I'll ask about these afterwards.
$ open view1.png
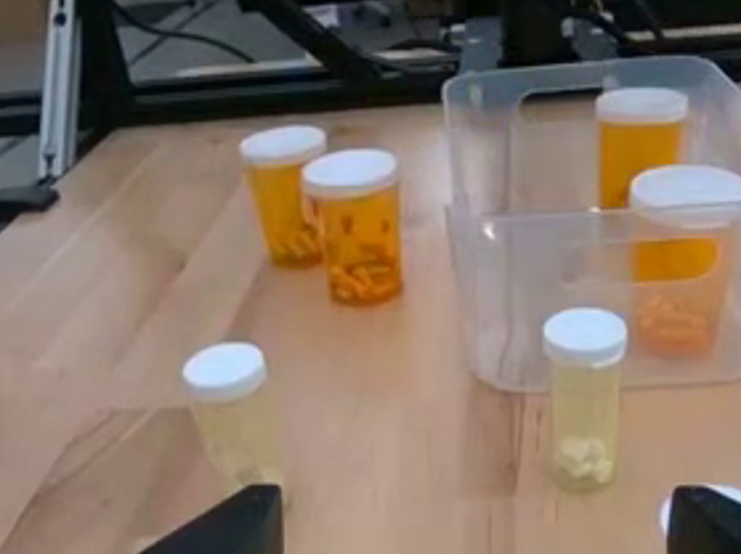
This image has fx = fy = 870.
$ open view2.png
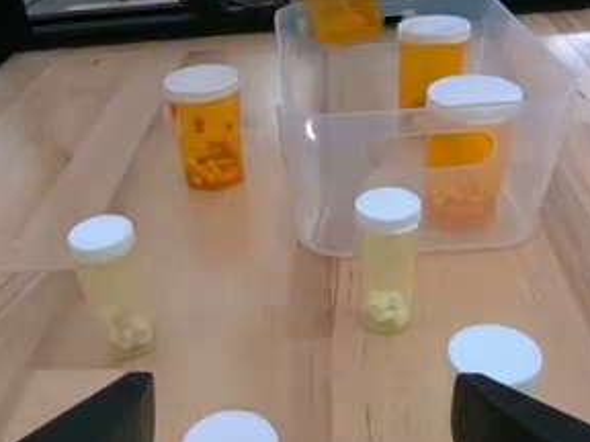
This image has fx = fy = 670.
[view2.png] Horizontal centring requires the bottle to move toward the right.
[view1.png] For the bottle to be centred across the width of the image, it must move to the left.
